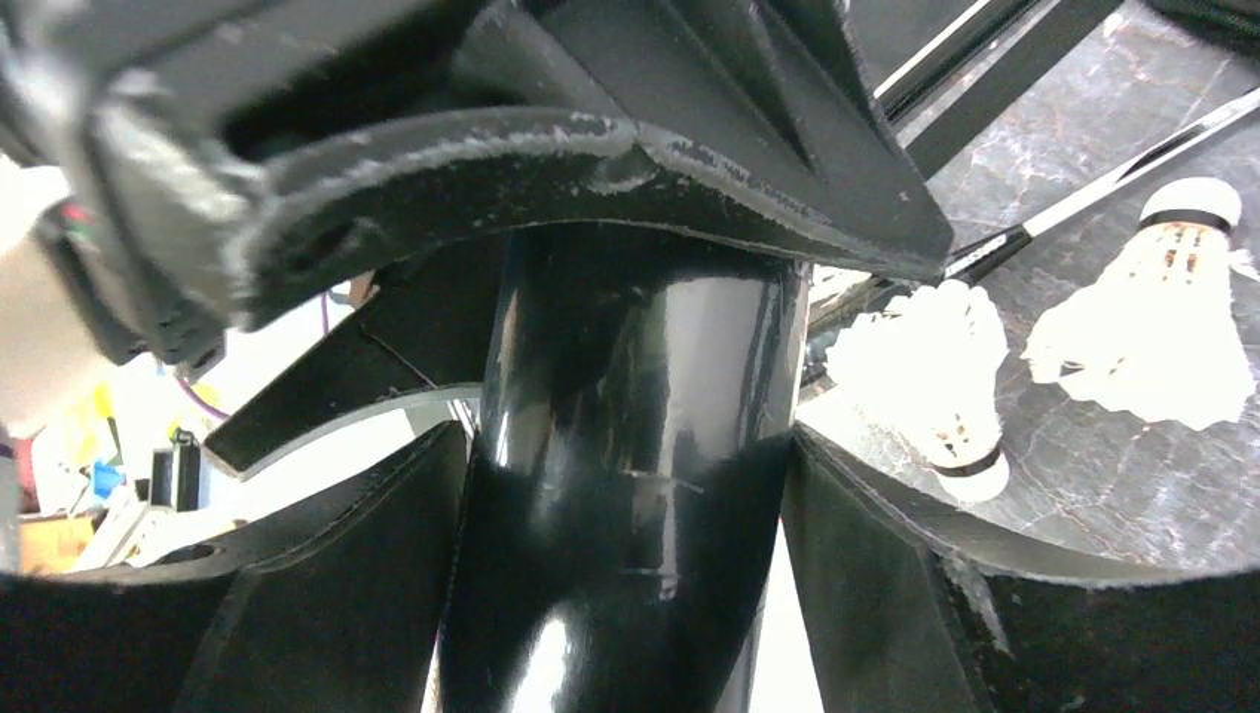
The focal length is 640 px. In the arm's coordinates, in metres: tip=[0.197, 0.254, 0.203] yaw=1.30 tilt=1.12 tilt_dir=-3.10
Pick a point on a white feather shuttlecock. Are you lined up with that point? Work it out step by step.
White feather shuttlecock: pixel (916, 357)
Going straight down, the gripper lands at: (619, 430)
Offset right in the image ≈ 0.042 m
Offset up in the image ≈ 0.031 m
Image right, in the arm's axes = (cos(yaw), sin(yaw)) = (cos(1.30), sin(1.30)) = (0.267, 0.964)
Image up, in the arm's axes = (-sin(yaw), cos(yaw)) = (-0.964, 0.267)
Move = offset right · image right + offset up · image up = 0.042 · (0.267, 0.964) + 0.031 · (-0.964, 0.267) = (-0.019, 0.049) m
New position = tip + move = (0.197, 0.254) + (-0.019, 0.049) = (0.178, 0.303) m
Distance to move = √((-0.019)² + 0.049²) = 0.053 m
Lined up (within 0.02 m)? 0.053 ≥ 0.02, so no
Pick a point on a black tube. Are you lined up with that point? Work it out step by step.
Black tube: pixel (623, 493)
Going straight down, the gripper lands at: (619, 430)
Offset right in the image ≈ 0.024 m
Offset up in the image ≈ -0.012 m
Image right, in the arm's axes = (cos(yaw), sin(yaw)) = (cos(1.30), sin(1.30)) = (0.267, 0.964)
Image up, in the arm's axes = (-sin(yaw), cos(yaw)) = (-0.964, 0.267)
Move = offset right · image right + offset up · image up = 0.024 · (0.267, 0.964) + (-0.012) · (-0.964, 0.267) = (0.018, 0.020) m
New position = tip + move = (0.197, 0.254) + (0.018, 0.020) = (0.215, 0.274) m
Distance to move = √(0.018² + 0.020²) = 0.027 m
Lined up (within 0.02 m)? 0.027 ≥ 0.02, so no
